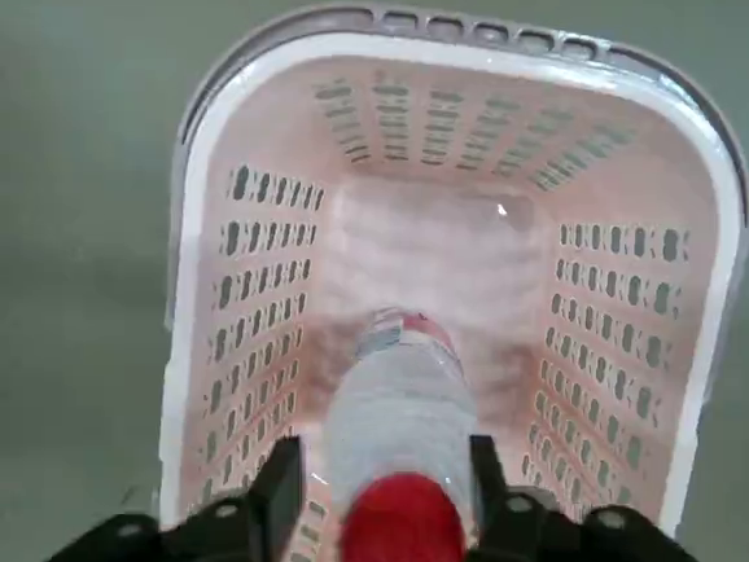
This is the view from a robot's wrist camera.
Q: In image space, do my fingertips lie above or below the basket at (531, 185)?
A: Below
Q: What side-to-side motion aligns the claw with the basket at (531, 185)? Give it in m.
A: 0.081 m right
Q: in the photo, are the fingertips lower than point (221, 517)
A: No
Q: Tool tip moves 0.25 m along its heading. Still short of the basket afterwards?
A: No
